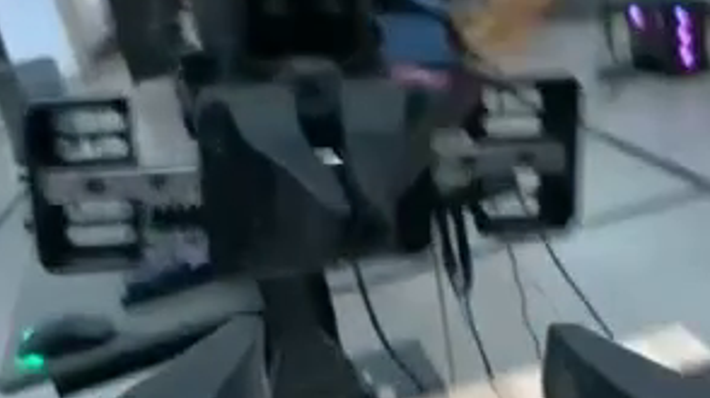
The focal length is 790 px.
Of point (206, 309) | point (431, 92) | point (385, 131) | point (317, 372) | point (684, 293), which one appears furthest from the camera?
point (684, 293)

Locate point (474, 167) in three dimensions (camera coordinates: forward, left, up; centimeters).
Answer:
(27.5, -4.1, 1.1)

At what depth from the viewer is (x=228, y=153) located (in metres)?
0.240

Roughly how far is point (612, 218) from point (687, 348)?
262.7 cm

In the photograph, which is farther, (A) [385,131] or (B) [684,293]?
(B) [684,293]

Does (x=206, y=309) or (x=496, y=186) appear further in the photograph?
(x=206, y=309)

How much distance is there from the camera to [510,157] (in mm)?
276

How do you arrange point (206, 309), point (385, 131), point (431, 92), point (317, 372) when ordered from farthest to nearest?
point (206, 309) → point (317, 372) → point (431, 92) → point (385, 131)

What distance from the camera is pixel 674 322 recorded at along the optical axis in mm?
2553

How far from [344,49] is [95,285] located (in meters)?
1.007

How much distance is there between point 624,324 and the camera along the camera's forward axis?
2592 millimetres

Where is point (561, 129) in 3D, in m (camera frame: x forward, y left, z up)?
(0.277, -0.072, 0.024)

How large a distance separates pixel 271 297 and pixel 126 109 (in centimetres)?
43.2

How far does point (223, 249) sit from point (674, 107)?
15.268 feet

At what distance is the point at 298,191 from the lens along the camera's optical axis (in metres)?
0.212

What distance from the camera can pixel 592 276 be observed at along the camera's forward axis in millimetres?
2924

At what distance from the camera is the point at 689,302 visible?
2.640 m

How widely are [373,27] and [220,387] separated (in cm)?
21.6

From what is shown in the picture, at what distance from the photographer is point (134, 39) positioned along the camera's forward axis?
526.1 cm

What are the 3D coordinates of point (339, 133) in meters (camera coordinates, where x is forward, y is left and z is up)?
(0.258, 0.005, 0.021)

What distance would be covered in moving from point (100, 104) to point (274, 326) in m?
0.449

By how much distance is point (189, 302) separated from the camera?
106.4 cm
